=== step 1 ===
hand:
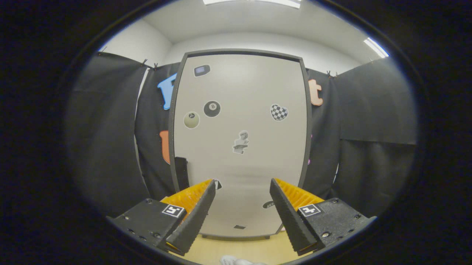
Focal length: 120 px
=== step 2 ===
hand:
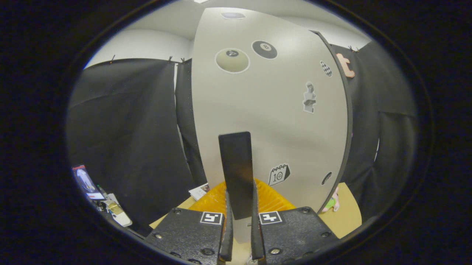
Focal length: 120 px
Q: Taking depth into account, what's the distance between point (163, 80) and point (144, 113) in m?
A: ~0.408 m
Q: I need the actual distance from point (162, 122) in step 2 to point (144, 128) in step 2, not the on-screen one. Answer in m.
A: ~0.194 m
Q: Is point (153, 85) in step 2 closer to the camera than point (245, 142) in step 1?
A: no
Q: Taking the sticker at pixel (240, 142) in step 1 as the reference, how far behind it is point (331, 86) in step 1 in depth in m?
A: ~0.498 m
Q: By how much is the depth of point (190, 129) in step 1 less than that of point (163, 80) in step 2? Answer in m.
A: 0.555 m
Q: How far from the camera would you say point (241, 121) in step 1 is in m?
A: ~0.284 m
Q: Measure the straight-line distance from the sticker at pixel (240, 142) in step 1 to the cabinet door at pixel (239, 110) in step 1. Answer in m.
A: ~0.088 m
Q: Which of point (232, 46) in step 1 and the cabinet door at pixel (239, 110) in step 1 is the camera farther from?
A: point (232, 46) in step 1
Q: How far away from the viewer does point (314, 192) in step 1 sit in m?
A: ~0.890 m
